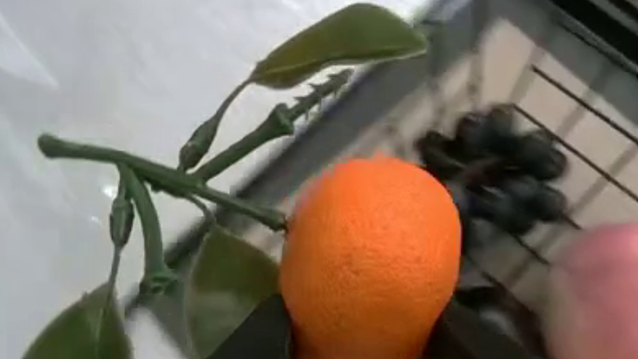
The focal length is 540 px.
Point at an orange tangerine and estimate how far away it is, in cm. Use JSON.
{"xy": [371, 269], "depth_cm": 8.9}
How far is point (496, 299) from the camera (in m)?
0.236
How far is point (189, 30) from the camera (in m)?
0.354
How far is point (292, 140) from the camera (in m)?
0.318
